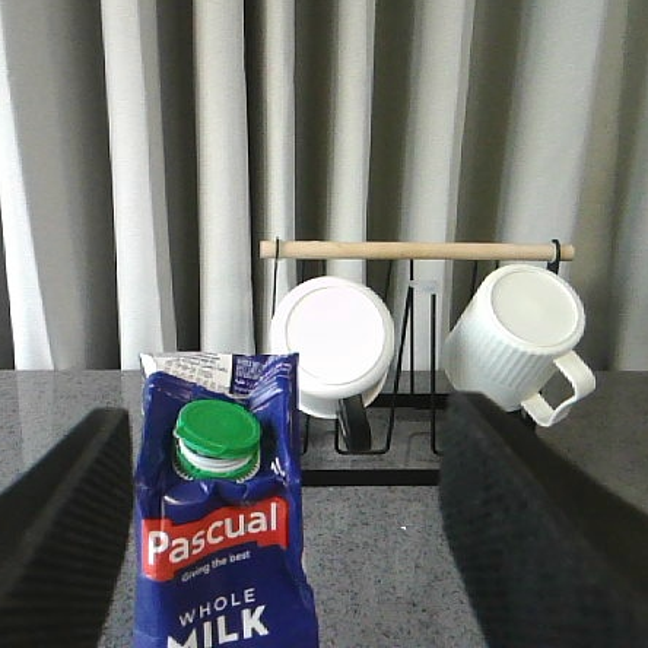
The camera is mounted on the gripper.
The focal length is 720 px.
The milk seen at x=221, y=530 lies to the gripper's left.
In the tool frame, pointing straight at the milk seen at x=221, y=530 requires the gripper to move down.
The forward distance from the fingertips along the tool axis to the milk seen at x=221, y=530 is 10.1 centimetres.
